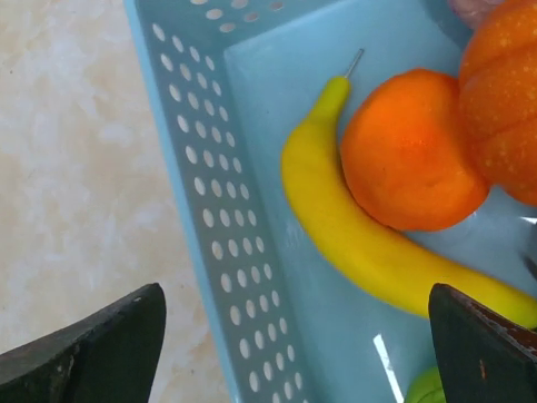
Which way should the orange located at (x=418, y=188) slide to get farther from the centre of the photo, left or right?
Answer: right
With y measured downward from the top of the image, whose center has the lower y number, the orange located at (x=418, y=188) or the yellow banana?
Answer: the orange
